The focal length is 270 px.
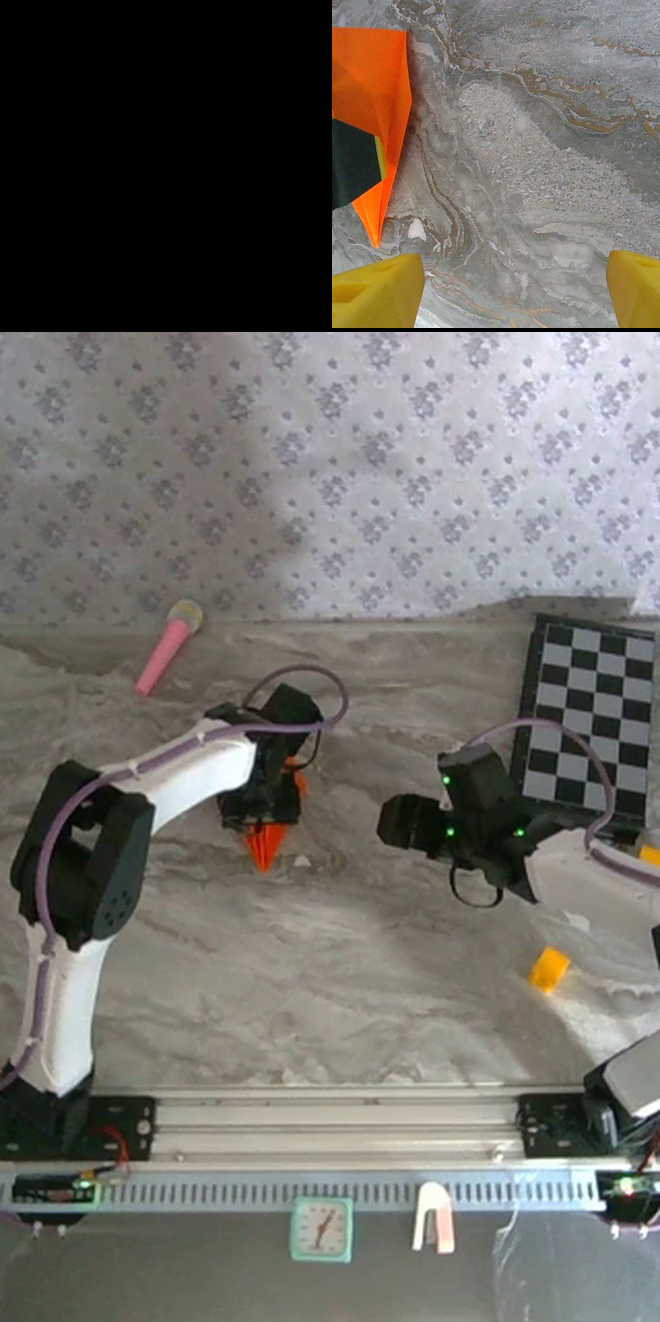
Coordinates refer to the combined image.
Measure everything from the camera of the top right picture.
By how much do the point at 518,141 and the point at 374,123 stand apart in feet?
0.437

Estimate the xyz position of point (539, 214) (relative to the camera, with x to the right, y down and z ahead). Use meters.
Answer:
(0.029, 0.033, 0.172)

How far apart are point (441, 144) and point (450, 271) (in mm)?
101

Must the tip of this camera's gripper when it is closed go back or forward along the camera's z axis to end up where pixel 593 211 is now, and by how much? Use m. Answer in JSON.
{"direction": "forward", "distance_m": 0.061}

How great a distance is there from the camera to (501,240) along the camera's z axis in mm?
185

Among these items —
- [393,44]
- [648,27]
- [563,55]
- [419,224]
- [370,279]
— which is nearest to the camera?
[370,279]

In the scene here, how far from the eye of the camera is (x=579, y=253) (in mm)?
156

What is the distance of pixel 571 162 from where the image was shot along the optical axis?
165 mm

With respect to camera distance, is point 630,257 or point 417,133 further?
point 417,133

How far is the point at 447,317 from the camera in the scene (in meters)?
0.202

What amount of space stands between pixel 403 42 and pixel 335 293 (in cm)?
24.8

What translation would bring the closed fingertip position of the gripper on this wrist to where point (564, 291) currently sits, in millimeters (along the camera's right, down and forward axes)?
(34, 42, 65)

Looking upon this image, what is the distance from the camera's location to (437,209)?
8.67 inches

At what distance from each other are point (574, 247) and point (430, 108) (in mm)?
165

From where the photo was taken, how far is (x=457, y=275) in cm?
20.2

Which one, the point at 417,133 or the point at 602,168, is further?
the point at 417,133

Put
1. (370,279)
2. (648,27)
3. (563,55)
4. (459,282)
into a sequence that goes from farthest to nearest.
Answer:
1. (459,282)
2. (563,55)
3. (648,27)
4. (370,279)

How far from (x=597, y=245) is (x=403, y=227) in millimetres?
166

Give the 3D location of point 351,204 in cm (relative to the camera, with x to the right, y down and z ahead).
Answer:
(-15.0, 4.2, 28.5)

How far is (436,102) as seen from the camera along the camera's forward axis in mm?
236

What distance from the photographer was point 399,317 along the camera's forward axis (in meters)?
0.078

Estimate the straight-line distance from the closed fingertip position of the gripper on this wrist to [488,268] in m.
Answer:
0.103

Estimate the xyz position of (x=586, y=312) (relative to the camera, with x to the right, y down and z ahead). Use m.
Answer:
(0.052, 0.086, 0.149)

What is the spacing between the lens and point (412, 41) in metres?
0.265

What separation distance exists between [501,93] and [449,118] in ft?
0.173

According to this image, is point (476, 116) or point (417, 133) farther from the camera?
point (417, 133)

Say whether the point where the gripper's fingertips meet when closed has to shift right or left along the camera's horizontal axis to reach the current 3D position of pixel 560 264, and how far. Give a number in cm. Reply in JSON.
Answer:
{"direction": "right", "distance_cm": 3.3}
